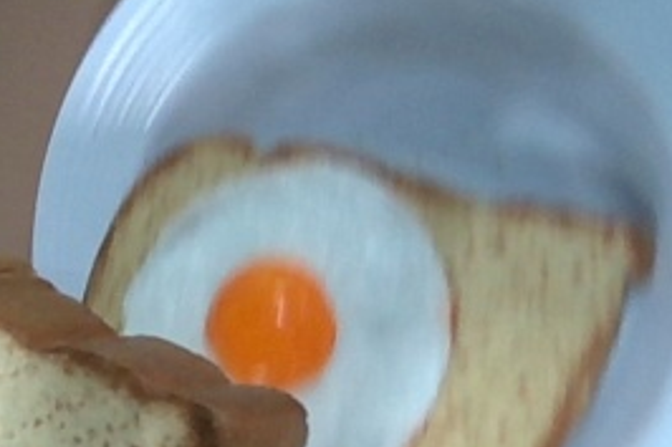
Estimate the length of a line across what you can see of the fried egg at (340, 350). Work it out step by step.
True span ≈ 8.7 cm
Edges: (202, 195), (415, 435)
Span in the image = √((415 - 202)² + (435 - 195)²) = 321 px
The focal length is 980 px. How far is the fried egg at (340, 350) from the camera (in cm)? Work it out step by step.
Distance = focal length · true span / span in the image = 980 · 8.7 / 321 = 26.6 cm
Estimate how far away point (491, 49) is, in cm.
27.6
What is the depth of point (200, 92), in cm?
29.6
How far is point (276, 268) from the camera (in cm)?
25.9
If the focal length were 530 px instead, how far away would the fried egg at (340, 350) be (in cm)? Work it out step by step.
Distance = focal length · true span / span in the image = 530 · 8.7 / 321 = 14.4 cm
